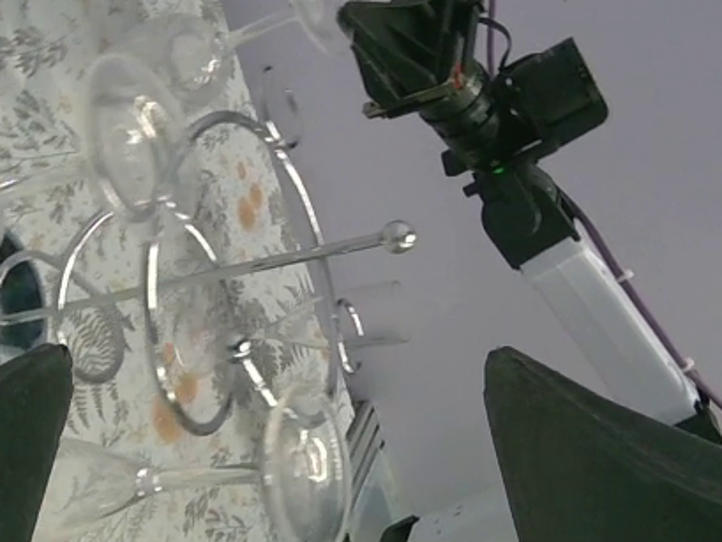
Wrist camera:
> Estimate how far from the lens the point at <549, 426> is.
around 115 millimetres
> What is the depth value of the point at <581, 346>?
around 586 millimetres
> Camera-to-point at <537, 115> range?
around 537 millimetres
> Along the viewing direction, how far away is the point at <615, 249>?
around 879 millimetres
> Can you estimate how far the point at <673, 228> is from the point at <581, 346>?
around 346 millimetres
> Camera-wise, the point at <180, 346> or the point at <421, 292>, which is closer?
the point at <180, 346>
